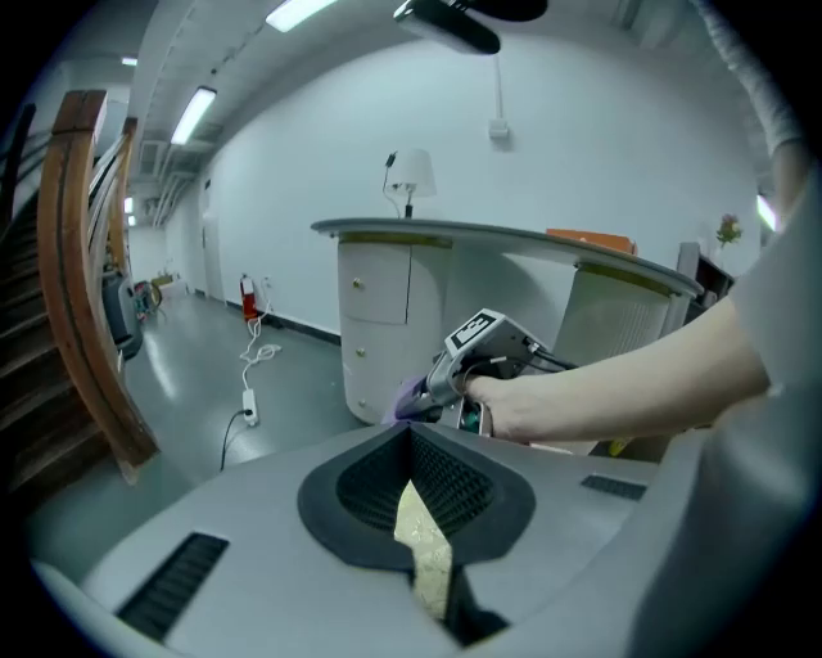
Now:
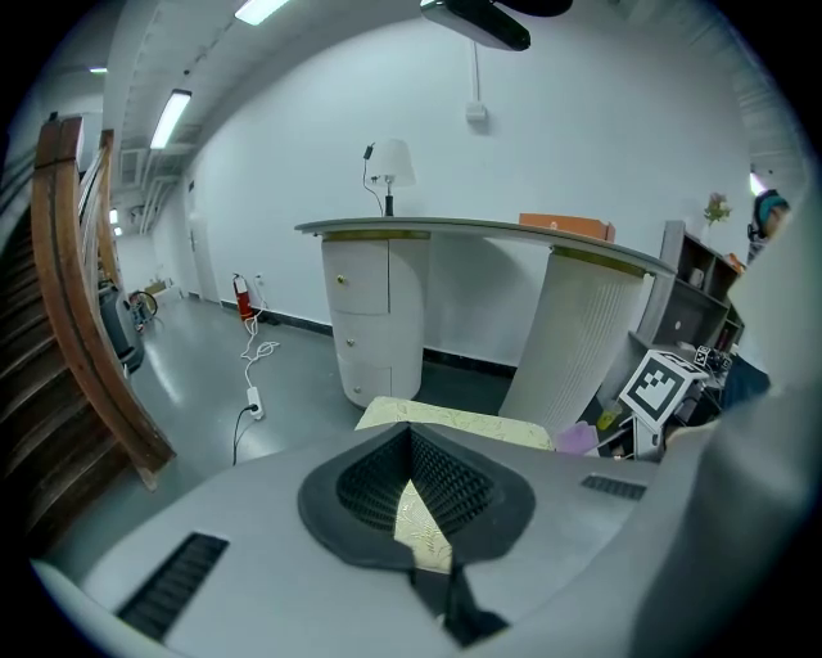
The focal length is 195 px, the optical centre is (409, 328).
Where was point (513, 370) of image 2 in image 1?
hidden
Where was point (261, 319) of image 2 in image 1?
[265, 321]
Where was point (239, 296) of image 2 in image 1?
[245, 297]
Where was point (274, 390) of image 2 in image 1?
[271, 395]
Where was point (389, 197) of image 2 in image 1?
[409, 206]
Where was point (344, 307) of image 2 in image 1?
[357, 314]
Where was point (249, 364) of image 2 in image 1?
[248, 366]
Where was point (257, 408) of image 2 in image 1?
[251, 412]
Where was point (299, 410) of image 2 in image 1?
[297, 420]
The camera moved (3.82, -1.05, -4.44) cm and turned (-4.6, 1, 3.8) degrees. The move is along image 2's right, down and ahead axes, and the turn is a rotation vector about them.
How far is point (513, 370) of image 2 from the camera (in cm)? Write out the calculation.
In image 1: hidden, so can't triangulate
Depth ≈ 102.0 cm
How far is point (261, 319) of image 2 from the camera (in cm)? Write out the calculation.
In image 1: (265, 321)
Lens distortion: too large to triangulate
Depth ≈ 161.3 cm
